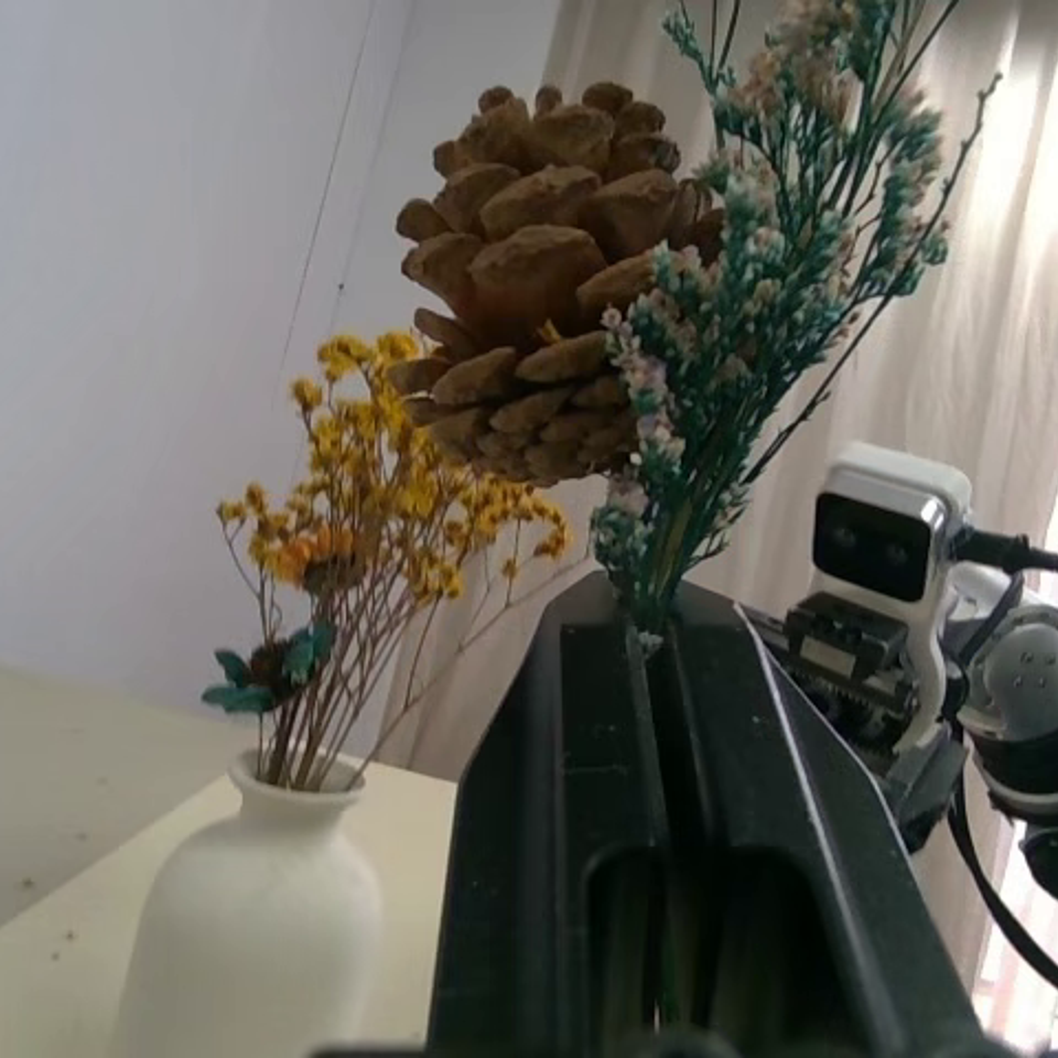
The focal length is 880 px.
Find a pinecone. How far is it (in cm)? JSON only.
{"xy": [554, 208], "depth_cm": 10.5}
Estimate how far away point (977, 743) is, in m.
0.368
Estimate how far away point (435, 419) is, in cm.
12.2
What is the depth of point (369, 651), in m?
0.306
